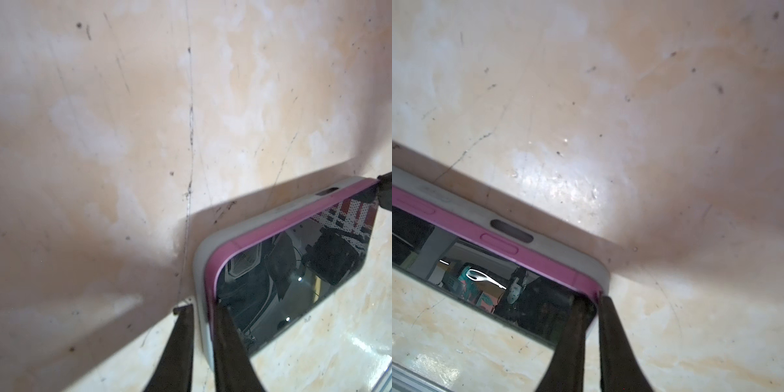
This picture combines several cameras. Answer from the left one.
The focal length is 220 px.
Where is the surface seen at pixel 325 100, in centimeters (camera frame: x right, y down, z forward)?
(7.8, -5.4, 13.0)

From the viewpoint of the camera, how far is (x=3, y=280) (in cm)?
7.2

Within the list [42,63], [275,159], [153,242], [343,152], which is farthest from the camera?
[343,152]

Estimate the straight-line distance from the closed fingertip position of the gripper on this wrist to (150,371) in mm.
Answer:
36

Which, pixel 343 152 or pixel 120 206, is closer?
pixel 120 206

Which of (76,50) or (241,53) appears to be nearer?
(76,50)

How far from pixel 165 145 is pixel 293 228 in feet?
0.237

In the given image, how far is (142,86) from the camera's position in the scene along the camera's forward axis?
0.080 meters

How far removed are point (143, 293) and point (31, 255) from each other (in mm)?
43

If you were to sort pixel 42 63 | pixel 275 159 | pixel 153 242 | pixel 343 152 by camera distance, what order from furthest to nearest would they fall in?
1. pixel 343 152
2. pixel 275 159
3. pixel 153 242
4. pixel 42 63

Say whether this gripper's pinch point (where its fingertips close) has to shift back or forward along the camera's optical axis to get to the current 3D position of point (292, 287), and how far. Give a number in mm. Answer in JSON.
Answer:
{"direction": "forward", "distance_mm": 27}

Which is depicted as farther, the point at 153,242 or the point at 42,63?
the point at 153,242

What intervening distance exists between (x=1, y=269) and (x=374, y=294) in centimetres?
29.2

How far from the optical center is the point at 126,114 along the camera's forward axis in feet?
0.261

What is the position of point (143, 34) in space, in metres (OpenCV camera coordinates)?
(-0.019, -0.053, 0.077)

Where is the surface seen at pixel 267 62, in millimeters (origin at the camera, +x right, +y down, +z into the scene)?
(35, -60, 105)

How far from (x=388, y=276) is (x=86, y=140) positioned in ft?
0.997

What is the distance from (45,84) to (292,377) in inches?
8.74

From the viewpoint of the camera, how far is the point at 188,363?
6.4 cm

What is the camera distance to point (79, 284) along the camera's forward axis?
3.26 inches

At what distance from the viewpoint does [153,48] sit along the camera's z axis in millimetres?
80

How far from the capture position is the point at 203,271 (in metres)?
0.095

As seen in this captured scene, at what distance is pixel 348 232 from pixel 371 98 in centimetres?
9.4

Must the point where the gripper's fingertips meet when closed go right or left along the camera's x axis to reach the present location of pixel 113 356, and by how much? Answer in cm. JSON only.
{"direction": "left", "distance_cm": 3.7}

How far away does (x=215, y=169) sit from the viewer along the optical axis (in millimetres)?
101

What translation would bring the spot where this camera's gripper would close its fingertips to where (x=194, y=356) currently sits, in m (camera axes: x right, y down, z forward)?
(-0.003, 0.028, 0.021)

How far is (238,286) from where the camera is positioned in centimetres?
9.8
